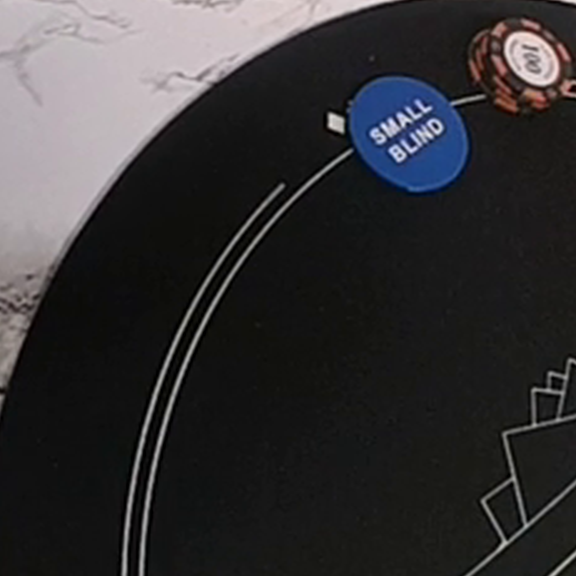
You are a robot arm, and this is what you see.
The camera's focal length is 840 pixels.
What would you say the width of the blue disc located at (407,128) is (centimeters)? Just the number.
4.9
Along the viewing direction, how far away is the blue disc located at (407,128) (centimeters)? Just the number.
31.0
